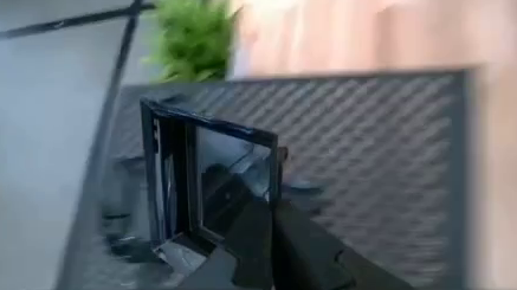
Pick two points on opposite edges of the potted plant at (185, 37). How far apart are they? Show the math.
Physical size ≈ 7.9 cm
Edges: (157, 35), (231, 42)
Apparent size = sqrt((231 - 157)^2 + (42 - 35)^2) = 74 px
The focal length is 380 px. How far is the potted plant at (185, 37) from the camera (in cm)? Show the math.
Distance from the camera = focal length * physical size / apparent size = 380 * 7.9 / 74 = 40.6 cm
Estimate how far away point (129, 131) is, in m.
0.371
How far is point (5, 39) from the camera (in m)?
2.454
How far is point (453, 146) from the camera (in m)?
0.249
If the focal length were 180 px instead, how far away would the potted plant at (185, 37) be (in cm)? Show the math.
Distance from the camera = focal length * physical size / apparent size = 180 * 7.9 / 74 = 19.2 cm
